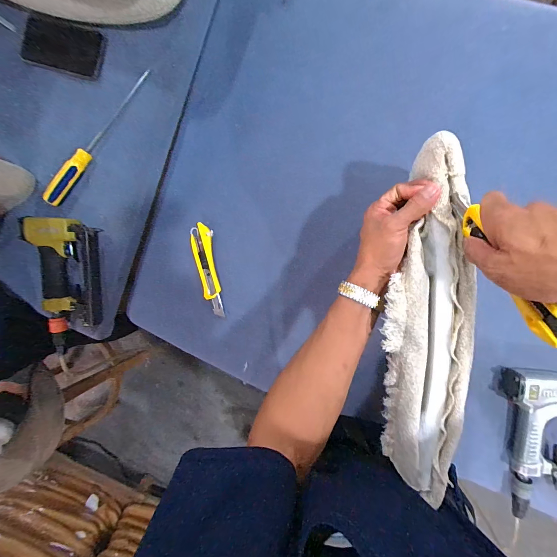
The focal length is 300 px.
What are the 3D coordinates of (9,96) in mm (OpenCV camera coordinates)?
(-454, -307, 505)

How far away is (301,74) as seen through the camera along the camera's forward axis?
51.9 cm

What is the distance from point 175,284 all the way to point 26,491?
1.515m

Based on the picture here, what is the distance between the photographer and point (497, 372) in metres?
0.509

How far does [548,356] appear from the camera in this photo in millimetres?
491

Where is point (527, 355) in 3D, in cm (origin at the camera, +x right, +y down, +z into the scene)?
(41.3, 12.8, 49.7)

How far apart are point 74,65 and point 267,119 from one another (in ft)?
1.104

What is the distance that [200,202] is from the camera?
547 millimetres

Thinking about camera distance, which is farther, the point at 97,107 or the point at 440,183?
the point at 97,107

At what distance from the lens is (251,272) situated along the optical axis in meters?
0.563

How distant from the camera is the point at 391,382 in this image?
0.349 meters

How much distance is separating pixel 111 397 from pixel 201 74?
1.472 metres

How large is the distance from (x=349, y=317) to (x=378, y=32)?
19.45 inches

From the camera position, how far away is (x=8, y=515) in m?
1.273

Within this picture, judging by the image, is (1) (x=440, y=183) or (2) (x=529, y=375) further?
(2) (x=529, y=375)

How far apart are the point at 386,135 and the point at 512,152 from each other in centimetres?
20.5

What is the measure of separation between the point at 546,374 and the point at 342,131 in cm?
52.4

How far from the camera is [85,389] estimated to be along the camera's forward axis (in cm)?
135.3

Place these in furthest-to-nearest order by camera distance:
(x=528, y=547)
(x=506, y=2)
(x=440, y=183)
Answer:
(x=528, y=547), (x=506, y=2), (x=440, y=183)

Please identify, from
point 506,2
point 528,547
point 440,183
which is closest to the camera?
point 440,183

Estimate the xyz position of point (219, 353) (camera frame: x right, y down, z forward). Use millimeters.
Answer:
(-116, 148, 592)

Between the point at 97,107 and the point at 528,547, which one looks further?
the point at 528,547

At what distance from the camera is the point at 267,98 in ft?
1.737
